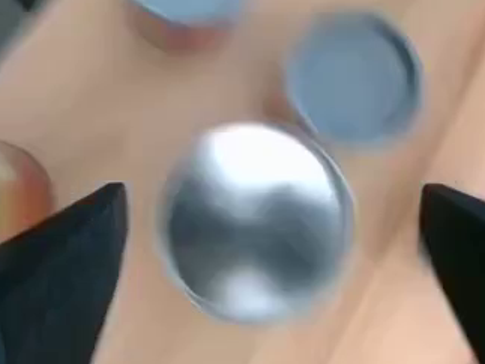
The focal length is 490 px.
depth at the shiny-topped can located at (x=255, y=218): 0.169 m
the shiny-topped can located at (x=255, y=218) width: 0.066 m
